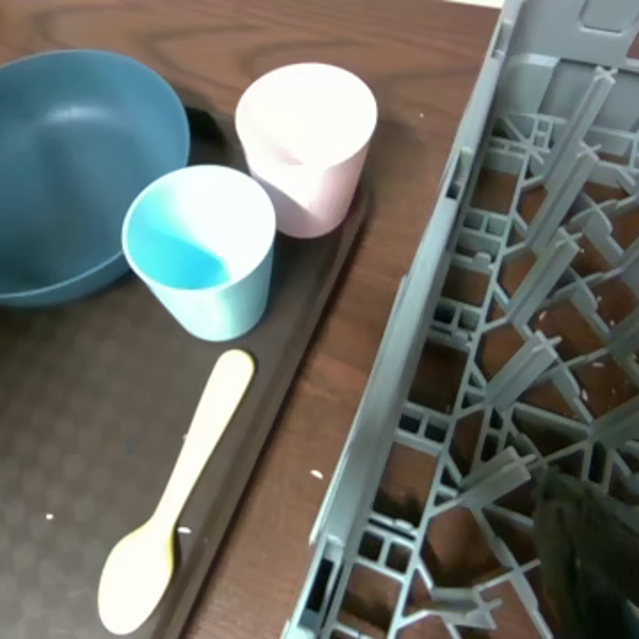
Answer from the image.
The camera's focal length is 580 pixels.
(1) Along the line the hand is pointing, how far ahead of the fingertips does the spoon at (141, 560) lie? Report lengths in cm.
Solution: 14.4
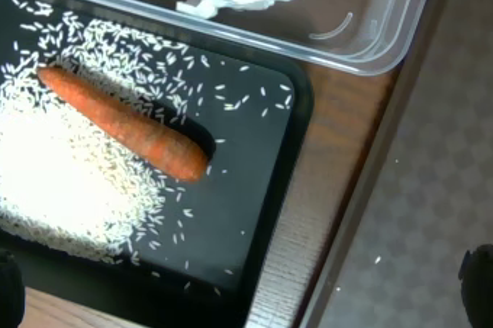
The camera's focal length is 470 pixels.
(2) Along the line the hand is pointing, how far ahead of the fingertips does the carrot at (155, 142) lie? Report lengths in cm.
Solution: 18.9
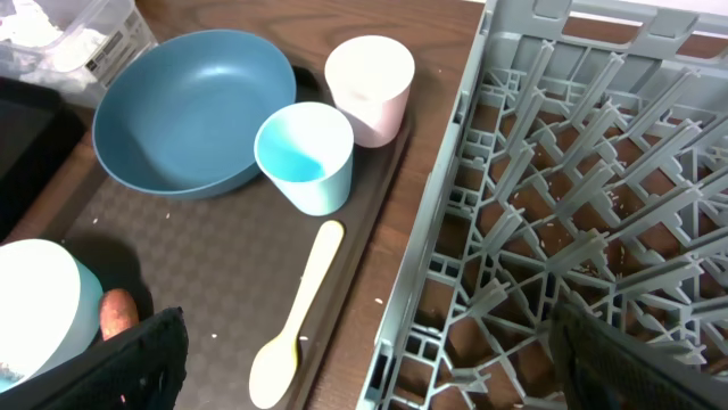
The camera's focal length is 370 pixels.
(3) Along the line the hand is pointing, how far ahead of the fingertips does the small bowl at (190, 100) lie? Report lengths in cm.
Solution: 35.3
